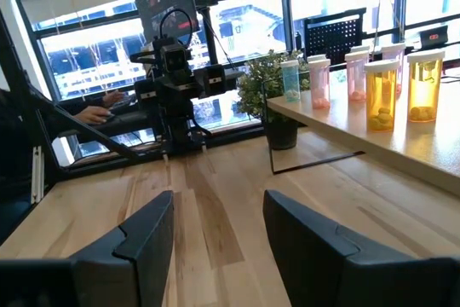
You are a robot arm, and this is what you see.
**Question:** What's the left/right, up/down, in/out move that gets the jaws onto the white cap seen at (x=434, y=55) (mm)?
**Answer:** 192 mm right, then 53 mm up, then 153 mm forward

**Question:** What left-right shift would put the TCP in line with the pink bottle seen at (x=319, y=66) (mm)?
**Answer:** 154 mm right

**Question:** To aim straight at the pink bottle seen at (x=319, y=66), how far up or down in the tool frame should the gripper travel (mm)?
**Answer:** 36 mm up

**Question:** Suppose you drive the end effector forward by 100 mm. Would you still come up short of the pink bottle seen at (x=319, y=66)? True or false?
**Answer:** true

